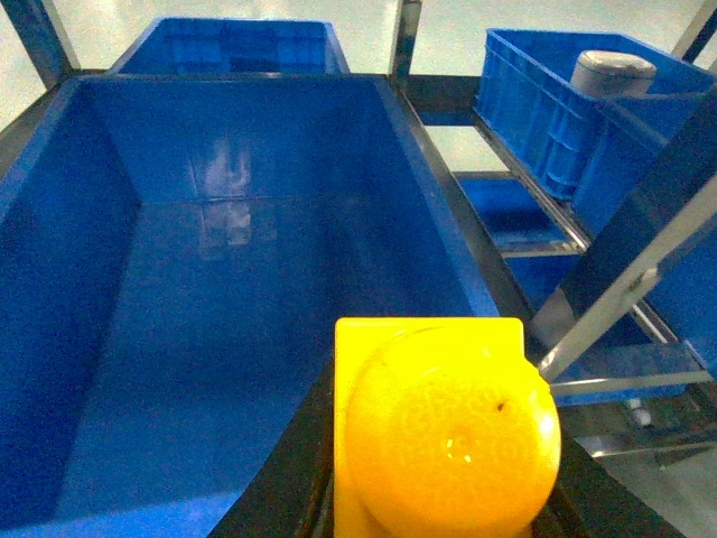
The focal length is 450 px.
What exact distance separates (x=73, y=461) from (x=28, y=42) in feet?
2.560

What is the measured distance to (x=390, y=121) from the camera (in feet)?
1.566

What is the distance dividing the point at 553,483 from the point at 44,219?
459mm

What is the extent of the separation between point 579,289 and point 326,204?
378 millimetres

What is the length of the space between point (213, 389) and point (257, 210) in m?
0.273

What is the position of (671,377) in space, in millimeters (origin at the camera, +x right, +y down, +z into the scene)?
(327, 108, 492)

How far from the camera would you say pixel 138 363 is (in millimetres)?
452

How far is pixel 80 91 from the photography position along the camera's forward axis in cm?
49.3

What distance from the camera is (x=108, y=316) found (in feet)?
1.586

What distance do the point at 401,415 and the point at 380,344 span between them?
0.051ft

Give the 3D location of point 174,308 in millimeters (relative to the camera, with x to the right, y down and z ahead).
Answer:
(-218, 34, 504)

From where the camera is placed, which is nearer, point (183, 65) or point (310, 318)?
point (310, 318)

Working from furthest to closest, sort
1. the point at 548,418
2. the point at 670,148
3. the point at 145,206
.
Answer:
the point at 145,206, the point at 670,148, the point at 548,418

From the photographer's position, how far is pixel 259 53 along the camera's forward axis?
0.881 m

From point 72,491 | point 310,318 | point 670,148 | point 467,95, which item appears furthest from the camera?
point 467,95

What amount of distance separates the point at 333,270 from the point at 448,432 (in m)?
0.497

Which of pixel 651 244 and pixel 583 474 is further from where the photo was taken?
pixel 651 244

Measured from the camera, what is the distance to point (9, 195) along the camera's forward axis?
358 mm

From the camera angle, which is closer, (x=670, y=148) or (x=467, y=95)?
(x=670, y=148)

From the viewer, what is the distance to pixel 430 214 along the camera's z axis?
370mm

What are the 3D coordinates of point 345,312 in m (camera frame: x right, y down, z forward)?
(-0.028, 0.038, 0.510)

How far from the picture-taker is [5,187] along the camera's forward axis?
0.364 meters

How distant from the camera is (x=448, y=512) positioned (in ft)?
0.200
